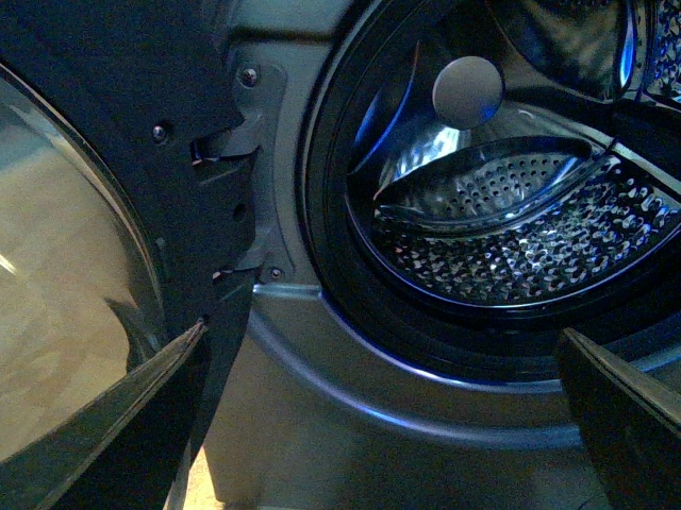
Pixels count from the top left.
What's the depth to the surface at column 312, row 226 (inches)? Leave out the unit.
12.4
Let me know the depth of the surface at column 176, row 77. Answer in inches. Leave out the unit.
7.9
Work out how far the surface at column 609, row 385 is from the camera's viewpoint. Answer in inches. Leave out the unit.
3.2
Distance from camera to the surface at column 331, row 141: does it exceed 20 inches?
No
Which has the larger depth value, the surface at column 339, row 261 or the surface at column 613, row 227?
surface at column 613, row 227
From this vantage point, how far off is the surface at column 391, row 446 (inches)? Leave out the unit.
17.3
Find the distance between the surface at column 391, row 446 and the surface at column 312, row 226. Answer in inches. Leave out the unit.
10.3
